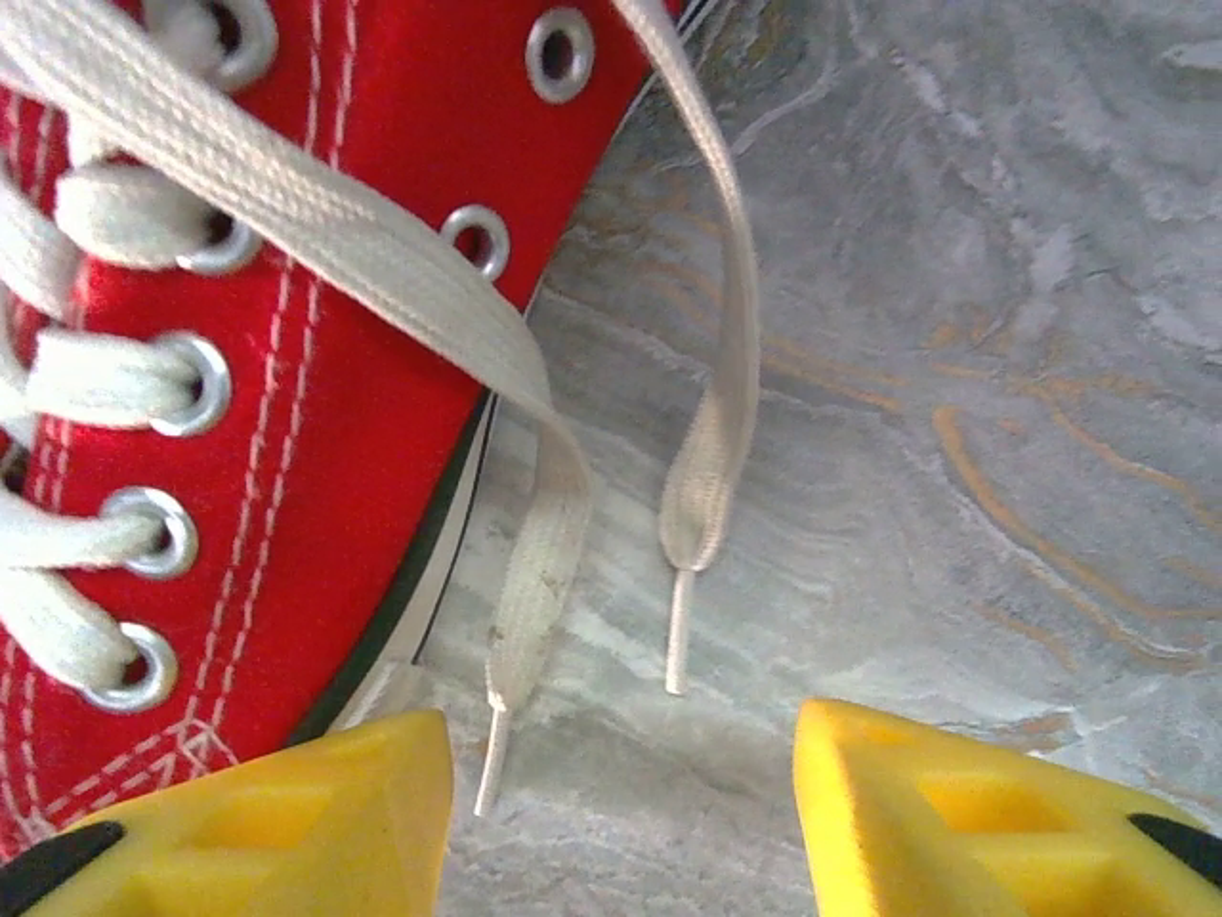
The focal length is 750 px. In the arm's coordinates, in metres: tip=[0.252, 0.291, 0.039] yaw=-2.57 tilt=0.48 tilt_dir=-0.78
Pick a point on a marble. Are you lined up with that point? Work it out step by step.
Marble: at (974, 549)
Where the gripper would land: (637, 690)
Gap right in the picture ~ 0.051 m
Gap up in the picture ~ 0.022 m
Picture right, in the arm's axes = (cos(yaw), sin(yaw)) = (cos(-2.57), sin(-2.57)) = (-0.841, -0.541)
Picture up, in the arm's axes = (-sin(yaw), cos(yaw)) = (0.541, -0.841)
Move = gap right * picture right + gap up * picture up = 0.051 * (-0.841, -0.541) + 0.022 * (0.541, -0.841) = (-0.031, -0.046) m
Goal = tip + move = (0.252, 0.291) + (-0.031, -0.046) = (0.221, 0.245) m
Distance to move = sqrt((-0.031)**2 + (-0.046)**2) = 0.055 m
Lined up (within 0.02 m)? 0.055 >= 0.02, so no
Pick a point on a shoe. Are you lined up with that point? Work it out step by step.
Shoe: at (264, 268)
Where the gripper would land: (637, 690)
Gap right in the picture ~ -0.028 m
Gap up in the picture ~ 0.053 m
Picture right, in the arm's axes = (cos(yaw), sin(yaw)) = (cos(-2.57), sin(-2.57)) = (-0.841, -0.541)
Picture up, in the arm's axes = (-sin(yaw), cos(yaw)) = (0.541, -0.841)
Move = gap right * picture right + gap up * picture up = -0.028 * (-0.841, -0.541) + 0.053 * (0.541, -0.841) = (0.052, -0.029) m
Goal = tip + move = (0.252, 0.291) + (0.052, -0.029) = (0.304, 0.262) m
Distance to move = sqrt(0.052**2 + (-0.029)**2) = 0.060 m
Lined up (within 0.02 m)? 0.060 >= 0.02, so no
